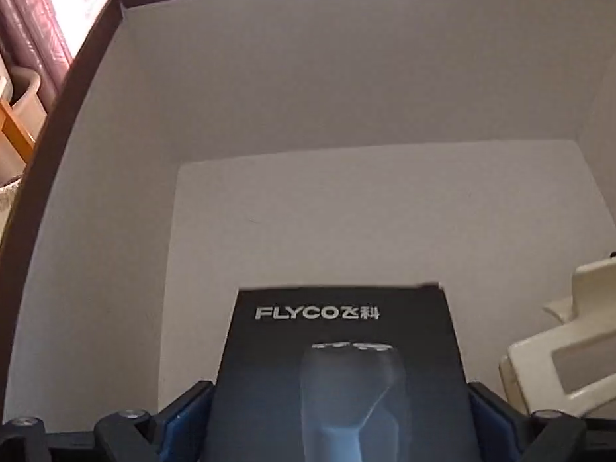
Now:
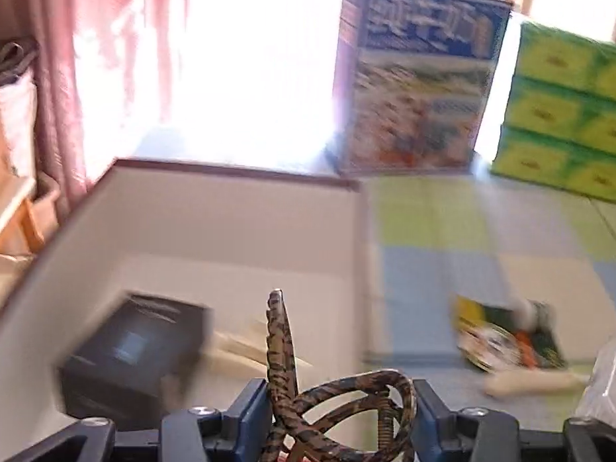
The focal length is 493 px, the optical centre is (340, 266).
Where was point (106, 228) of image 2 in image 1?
[132, 144]
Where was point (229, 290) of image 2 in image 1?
[410, 202]
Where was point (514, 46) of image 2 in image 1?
out of view
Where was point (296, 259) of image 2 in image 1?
[511, 122]
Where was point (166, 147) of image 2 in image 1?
out of view
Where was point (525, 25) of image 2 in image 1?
out of view
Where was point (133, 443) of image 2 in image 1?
on the gripper
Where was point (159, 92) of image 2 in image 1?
out of view
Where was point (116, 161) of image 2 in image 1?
out of view
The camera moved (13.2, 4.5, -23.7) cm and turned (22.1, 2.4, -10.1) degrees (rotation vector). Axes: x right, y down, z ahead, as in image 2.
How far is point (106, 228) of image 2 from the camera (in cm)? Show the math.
Same point in image 1: (132, 144)
Lens distortion: too large to triangulate
Depth by eye ≈ 43.6 cm
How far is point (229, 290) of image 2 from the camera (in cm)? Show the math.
Same point in image 1: (410, 202)
Lens distortion: small
Corrected for the turn = (410, 202) rotated by (-22.1, -2.4, 10.1) degrees = (384, 406)
Disparity in x = 384 − 229 = 155 px
Pixels from centre = 384 − 340 = 44 px
Depth = (focal length × move right − pixels from centre × move ahead) ÷ disparity = (493 × 13.2 − 44 × (-23.7)) ÷ 155 = (6507.6 − (-1042.8)) ÷ 155 = 7550.4 ÷ 155 = 48.7 cm
